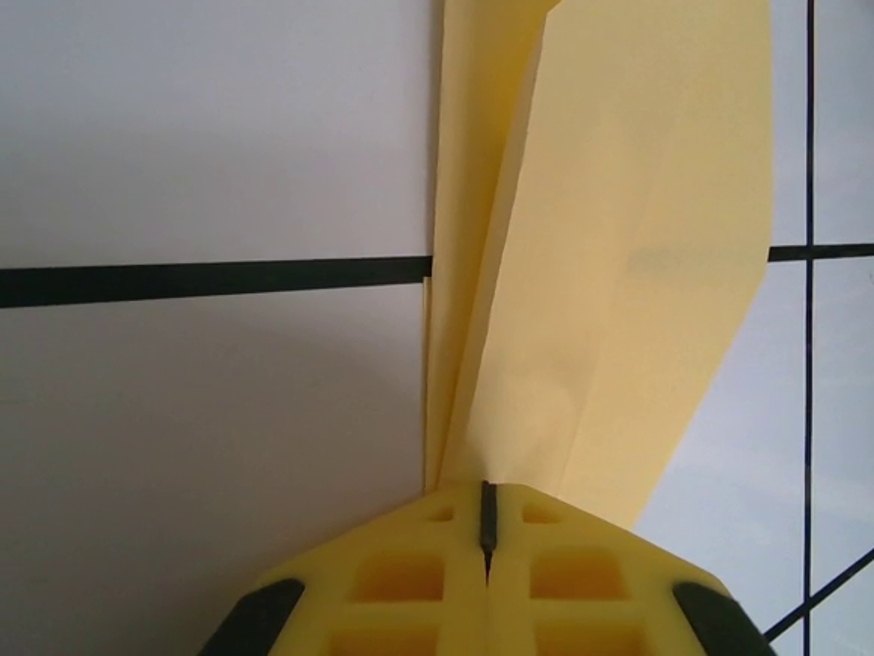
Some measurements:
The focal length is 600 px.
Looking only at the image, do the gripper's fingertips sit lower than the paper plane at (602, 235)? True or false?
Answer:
True.
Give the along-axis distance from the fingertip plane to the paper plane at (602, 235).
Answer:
1.0 inches.
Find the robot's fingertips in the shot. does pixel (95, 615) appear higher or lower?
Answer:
Lower.
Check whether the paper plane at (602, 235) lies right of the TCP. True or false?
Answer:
True.
